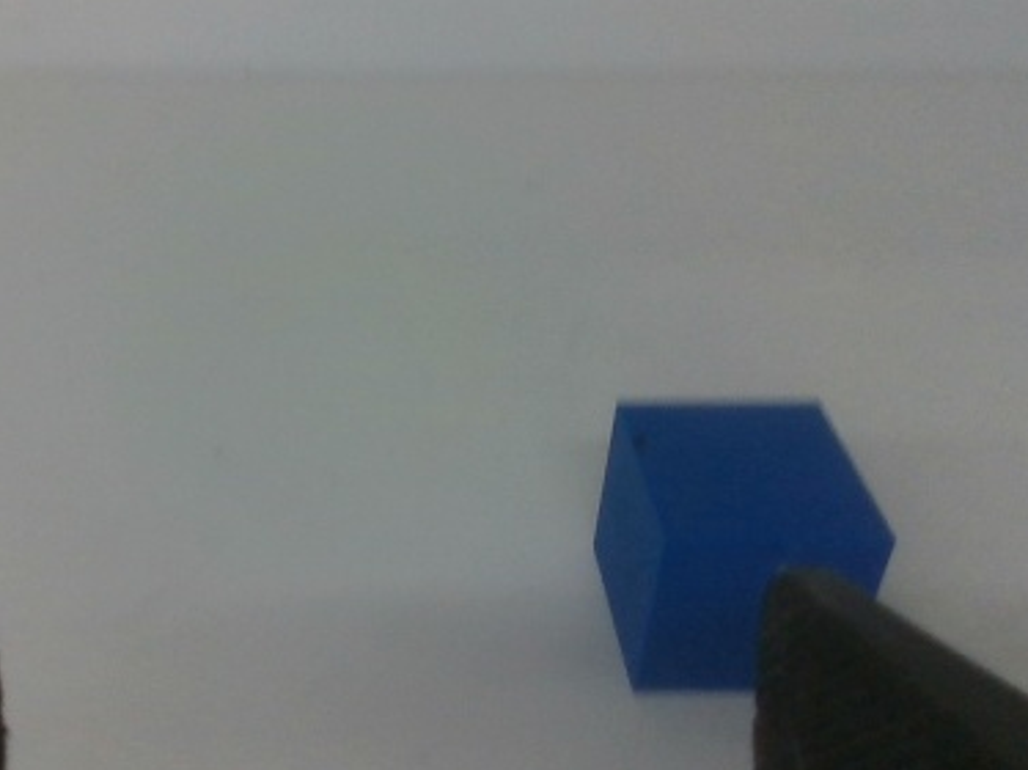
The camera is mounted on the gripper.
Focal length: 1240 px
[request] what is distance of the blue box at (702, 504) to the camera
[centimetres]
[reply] ~27.6 centimetres
